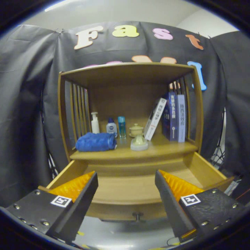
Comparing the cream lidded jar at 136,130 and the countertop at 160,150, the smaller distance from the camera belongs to the countertop.
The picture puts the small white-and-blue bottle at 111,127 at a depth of 66 cm.
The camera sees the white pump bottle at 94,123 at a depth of 64 cm.
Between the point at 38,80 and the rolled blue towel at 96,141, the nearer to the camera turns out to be the rolled blue towel at 96,141.
